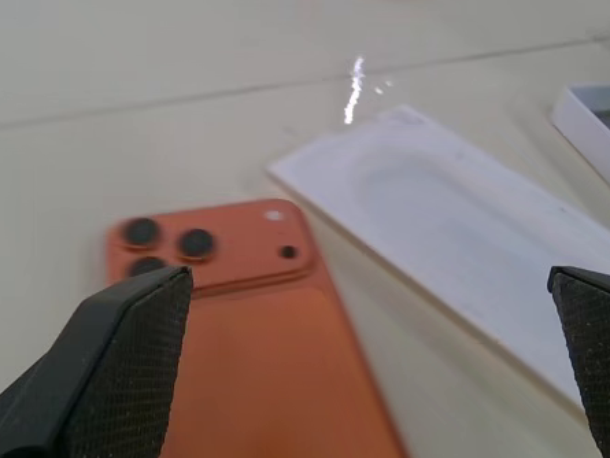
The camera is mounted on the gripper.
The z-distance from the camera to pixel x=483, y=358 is 7.4 inches.
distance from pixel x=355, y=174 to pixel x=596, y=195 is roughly 4.7 inches
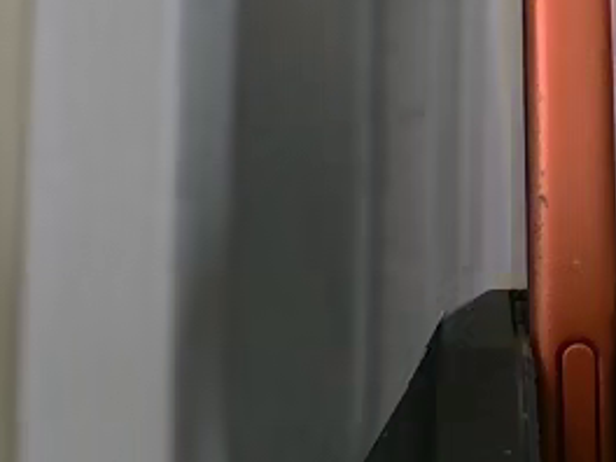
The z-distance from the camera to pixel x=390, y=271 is 6.8 inches.
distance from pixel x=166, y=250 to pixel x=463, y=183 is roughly 3.3 inches
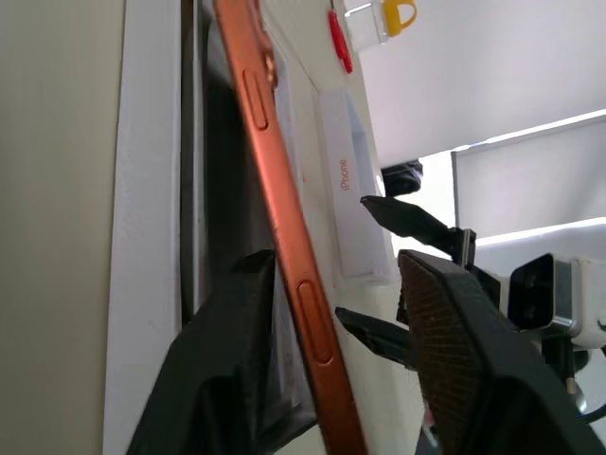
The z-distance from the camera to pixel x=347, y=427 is 3.2 inches.
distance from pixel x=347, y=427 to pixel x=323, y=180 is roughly 10.2 inches
